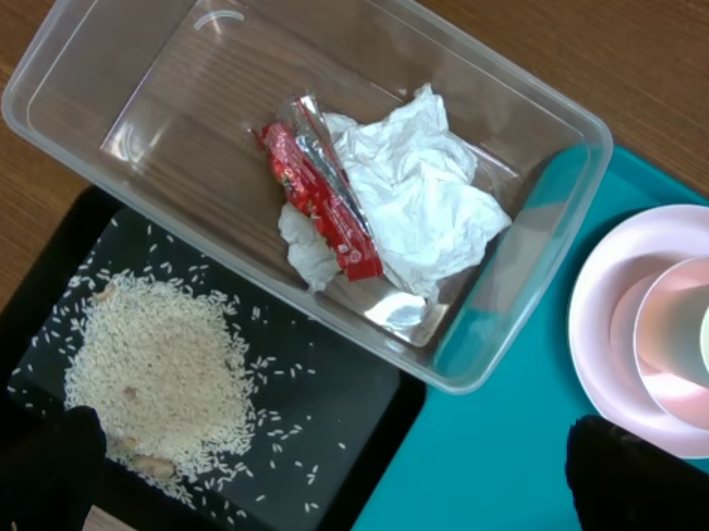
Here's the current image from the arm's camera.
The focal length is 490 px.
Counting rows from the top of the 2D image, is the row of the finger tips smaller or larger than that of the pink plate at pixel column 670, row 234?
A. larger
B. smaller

A. larger

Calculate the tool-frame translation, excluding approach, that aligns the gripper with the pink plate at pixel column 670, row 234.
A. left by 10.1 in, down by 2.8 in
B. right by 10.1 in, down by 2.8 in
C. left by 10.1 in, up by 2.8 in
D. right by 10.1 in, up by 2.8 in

B. right by 10.1 in, down by 2.8 in

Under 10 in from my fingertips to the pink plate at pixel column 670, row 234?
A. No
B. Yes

A. No

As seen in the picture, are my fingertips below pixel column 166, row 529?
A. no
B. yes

A. no

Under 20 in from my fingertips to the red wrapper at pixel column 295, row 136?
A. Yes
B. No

A. Yes

